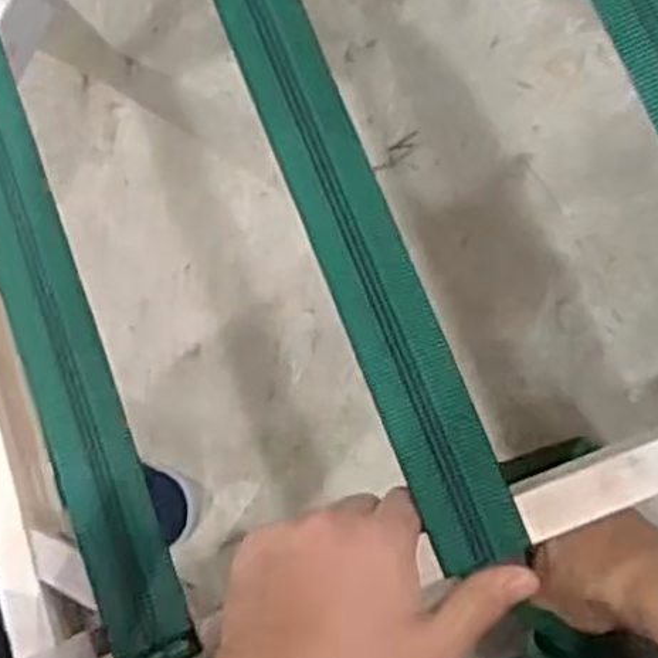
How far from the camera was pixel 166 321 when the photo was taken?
950 millimetres

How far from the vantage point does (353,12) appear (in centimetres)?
93.7

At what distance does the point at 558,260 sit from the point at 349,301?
461 mm

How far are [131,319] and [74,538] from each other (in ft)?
1.488

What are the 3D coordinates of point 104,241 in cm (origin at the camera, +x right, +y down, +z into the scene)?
(-23.0, -9.1, 95.5)

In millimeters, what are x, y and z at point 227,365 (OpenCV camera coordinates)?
(-102, 34, 947)

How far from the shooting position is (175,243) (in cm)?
96.0

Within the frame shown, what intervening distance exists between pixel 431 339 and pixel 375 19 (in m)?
0.547

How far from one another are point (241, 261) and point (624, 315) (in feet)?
1.246

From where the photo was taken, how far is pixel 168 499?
3.007 feet

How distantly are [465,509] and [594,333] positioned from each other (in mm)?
463

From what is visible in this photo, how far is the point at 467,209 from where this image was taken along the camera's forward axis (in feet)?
3.018

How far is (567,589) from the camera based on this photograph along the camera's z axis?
0.540 m

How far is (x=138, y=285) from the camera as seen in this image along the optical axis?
95.3 centimetres

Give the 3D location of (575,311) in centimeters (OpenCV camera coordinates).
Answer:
(23.6, -1.9, 90.7)

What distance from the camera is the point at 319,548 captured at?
46.8cm

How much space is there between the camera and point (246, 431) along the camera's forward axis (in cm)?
94.3

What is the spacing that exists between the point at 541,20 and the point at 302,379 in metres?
0.433
